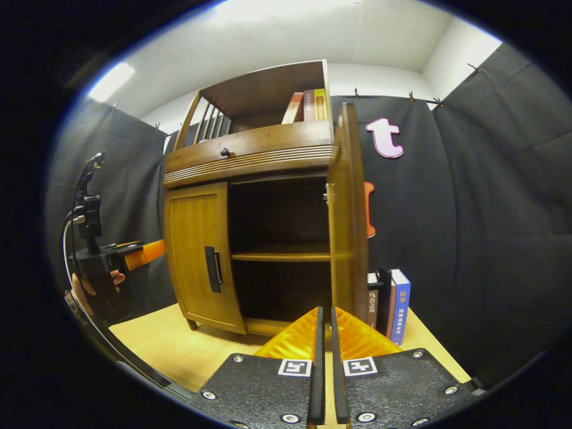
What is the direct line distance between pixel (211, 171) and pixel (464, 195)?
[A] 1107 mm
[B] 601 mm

[A] 1107 mm

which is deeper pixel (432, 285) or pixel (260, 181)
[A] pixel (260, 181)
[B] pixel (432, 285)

[B] pixel (432, 285)

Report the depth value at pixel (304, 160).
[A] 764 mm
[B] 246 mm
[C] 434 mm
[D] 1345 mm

[C] 434 mm

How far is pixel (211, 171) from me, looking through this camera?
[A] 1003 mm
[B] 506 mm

[B] 506 mm

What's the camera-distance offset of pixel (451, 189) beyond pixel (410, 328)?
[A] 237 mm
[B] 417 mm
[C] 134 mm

[A] 237 mm

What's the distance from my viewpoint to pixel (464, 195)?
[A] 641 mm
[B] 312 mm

[A] 641 mm

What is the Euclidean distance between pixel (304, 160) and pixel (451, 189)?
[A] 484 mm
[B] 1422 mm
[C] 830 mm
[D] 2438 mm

[C] 830 mm

